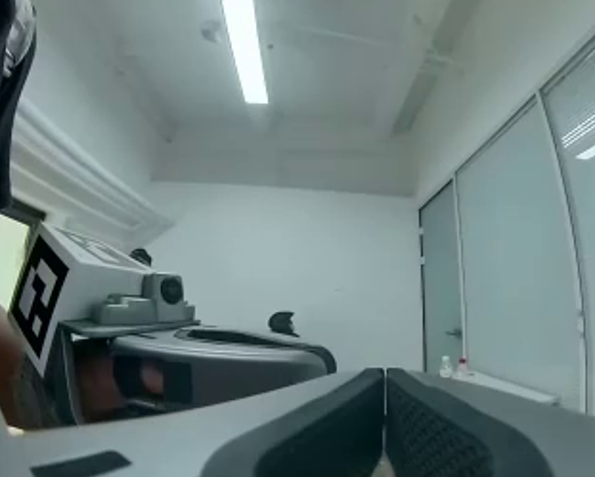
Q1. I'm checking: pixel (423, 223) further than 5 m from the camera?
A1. Nope

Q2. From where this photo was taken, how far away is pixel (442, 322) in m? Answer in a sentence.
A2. The camera is 2.31 m from pixel (442, 322).

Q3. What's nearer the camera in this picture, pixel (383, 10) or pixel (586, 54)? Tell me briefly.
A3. Pixel (586, 54), by the look of it.

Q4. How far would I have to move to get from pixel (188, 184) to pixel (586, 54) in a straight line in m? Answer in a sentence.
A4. They're about 3.65 m apart.

